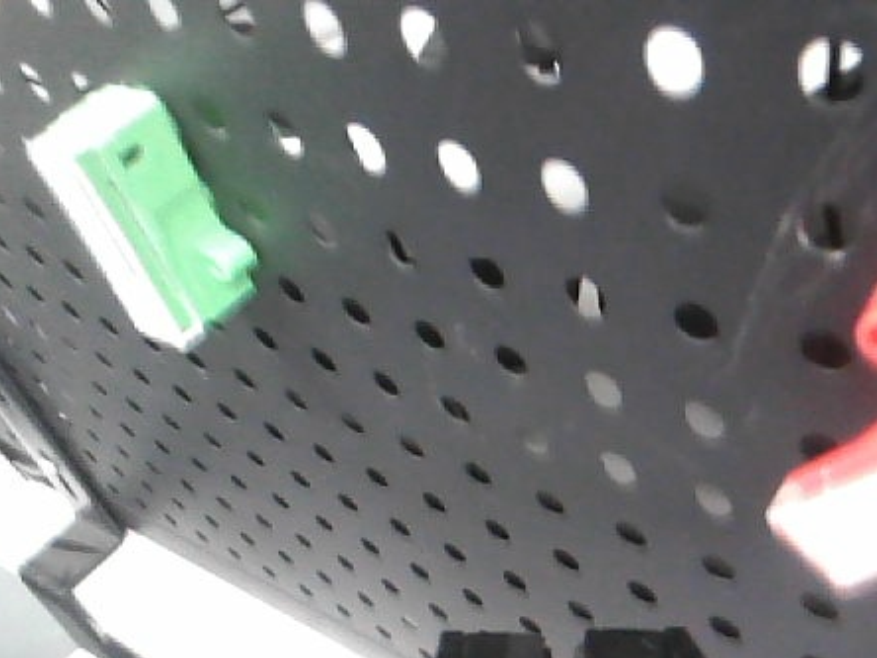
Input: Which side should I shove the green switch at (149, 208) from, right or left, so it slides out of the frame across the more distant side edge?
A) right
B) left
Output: B)
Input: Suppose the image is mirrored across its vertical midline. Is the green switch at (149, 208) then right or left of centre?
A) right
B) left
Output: A)
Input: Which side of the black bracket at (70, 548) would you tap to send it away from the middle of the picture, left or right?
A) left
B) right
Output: B)
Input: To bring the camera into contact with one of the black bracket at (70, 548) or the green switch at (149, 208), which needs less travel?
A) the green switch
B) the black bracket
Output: A)
